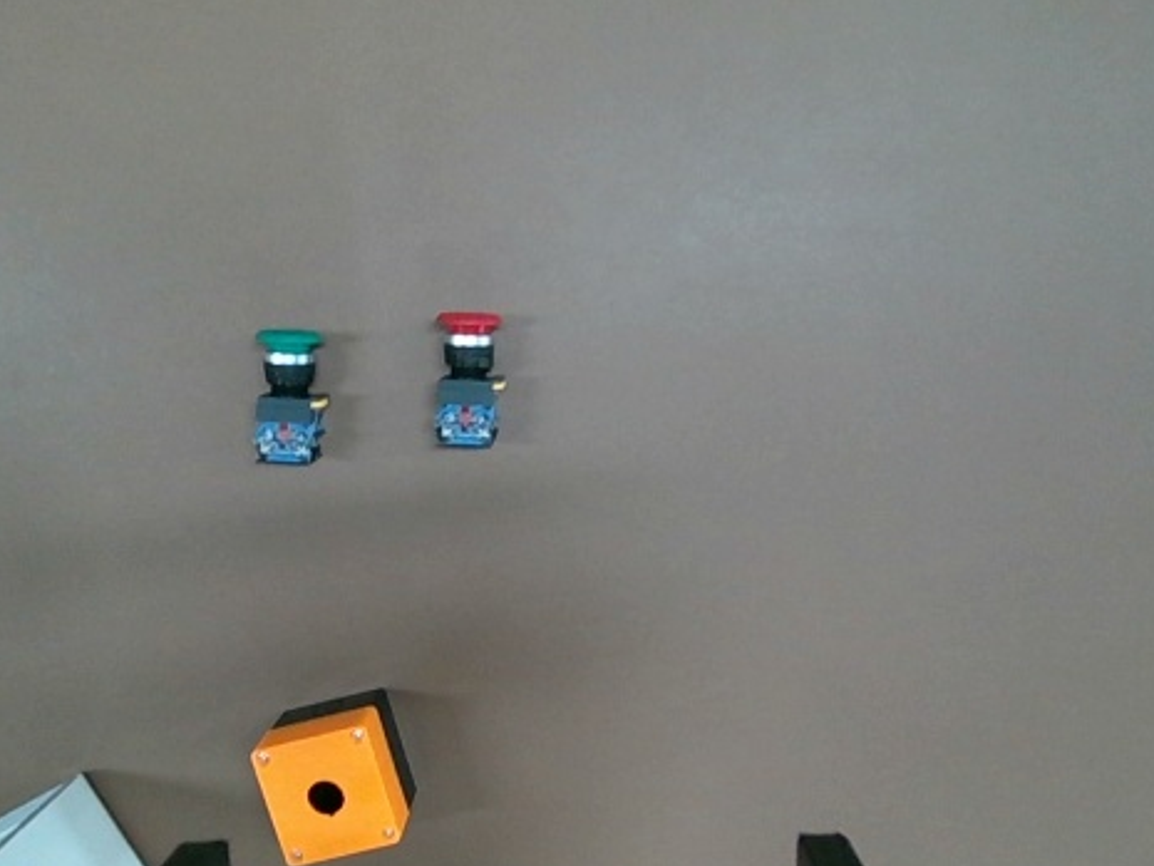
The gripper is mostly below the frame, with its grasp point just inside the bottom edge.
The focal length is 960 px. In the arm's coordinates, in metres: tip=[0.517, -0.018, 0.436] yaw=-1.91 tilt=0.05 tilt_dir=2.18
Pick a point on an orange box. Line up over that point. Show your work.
Orange box: pixel (333, 772)
Where the gripper would land: (576, 489)
Offset right in the image ≈ -0.144 m
Offset up in the image ≈ -0.159 m
Image right, in the arm's axes = (cos(yaw), sin(yaw)) = (cos(-1.91), sin(-1.91)) = (-0.333, -0.943)
Image up, in the arm's axes = (-sin(yaw), cos(yaw)) = (0.943, -0.333)
Move = offset right × image right + offset up × image up = -0.144 × (-0.333, -0.943) + (-0.159) × (0.943, -0.333) = (-0.102, 0.189) m
Goal = tip + move = (0.517, -0.018) + (-0.102, 0.189) = (0.415, 0.171) m
Length of the move = √((-0.102)² + 0.189²) = 0.215 m
Already lined up (within 0.02 m)? 0.215 ≥ 0.02, so no
